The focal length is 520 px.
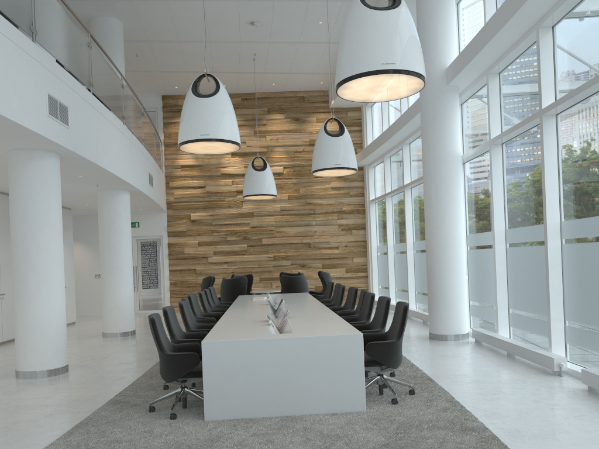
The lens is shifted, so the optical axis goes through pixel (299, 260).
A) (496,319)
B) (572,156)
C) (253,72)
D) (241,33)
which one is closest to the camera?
(572,156)

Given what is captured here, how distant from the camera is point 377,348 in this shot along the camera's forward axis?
506 centimetres

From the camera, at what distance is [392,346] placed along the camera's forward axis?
5.08 metres

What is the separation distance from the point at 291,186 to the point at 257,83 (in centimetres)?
318

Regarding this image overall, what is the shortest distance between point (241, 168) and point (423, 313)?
303 inches

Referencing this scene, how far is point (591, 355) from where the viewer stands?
584 centimetres

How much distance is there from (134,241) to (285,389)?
40.8 feet

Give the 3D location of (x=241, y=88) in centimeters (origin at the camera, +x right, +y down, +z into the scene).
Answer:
(-175, -518, 1563)

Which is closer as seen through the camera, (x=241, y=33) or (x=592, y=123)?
(x=592, y=123)

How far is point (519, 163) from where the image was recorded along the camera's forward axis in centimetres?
745

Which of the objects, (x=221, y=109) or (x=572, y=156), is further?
(x=221, y=109)

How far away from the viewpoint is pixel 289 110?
16.1 metres

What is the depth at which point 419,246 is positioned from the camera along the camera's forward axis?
12328mm

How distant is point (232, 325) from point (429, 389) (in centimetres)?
227

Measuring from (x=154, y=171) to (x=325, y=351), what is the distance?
975cm

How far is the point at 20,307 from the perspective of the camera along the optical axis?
699 centimetres

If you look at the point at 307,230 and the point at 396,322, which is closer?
the point at 396,322

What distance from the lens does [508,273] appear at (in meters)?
7.94

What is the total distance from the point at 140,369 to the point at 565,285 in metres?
5.74

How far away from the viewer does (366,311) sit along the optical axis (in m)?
6.96

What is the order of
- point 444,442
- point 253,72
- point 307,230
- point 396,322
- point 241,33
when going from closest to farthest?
1. point 444,442
2. point 396,322
3. point 241,33
4. point 253,72
5. point 307,230

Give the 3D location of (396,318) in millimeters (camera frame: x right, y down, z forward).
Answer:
(1025, 610, 5461)

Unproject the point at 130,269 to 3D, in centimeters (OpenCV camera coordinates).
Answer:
(-359, 20, 1105)
